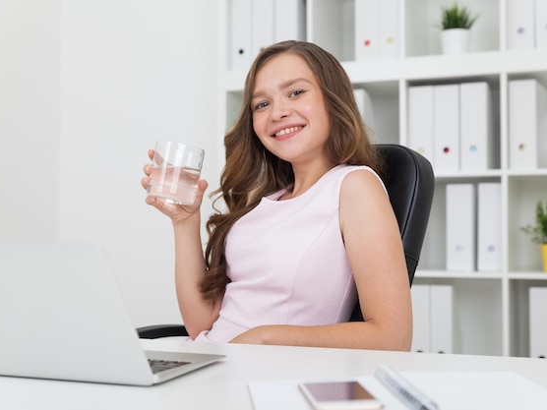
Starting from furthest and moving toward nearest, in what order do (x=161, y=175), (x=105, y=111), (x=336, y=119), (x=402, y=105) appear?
1. (x=105, y=111)
2. (x=402, y=105)
3. (x=336, y=119)
4. (x=161, y=175)

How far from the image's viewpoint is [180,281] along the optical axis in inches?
64.8

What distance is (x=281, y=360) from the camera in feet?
2.82

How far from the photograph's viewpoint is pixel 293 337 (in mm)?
1229

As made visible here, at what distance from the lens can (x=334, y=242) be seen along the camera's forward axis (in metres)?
1.41

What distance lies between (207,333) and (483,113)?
4.52 feet

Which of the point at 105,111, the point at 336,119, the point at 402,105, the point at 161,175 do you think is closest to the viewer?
the point at 161,175

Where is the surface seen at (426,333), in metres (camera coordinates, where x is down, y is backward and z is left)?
(0.44, -2.47, -0.53)

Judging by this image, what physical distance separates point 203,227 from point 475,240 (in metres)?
1.05

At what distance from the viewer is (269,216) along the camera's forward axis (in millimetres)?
1567

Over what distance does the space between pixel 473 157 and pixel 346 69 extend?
550mm

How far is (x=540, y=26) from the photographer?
241 cm

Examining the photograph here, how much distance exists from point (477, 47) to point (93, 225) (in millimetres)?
1797

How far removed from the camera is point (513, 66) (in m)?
2.40

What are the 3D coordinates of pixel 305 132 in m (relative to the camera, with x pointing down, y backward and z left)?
(-0.16, -1.56, -0.07)

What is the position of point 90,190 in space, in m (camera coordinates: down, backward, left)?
(-0.07, -3.24, 0.82)

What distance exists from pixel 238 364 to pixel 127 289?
241 cm

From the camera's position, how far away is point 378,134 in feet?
9.49

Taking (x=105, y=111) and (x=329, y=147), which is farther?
(x=105, y=111)

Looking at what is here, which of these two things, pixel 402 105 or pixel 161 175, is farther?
pixel 402 105

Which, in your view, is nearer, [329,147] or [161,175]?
[161,175]

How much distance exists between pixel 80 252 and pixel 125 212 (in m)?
2.55

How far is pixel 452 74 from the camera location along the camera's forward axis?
2460mm
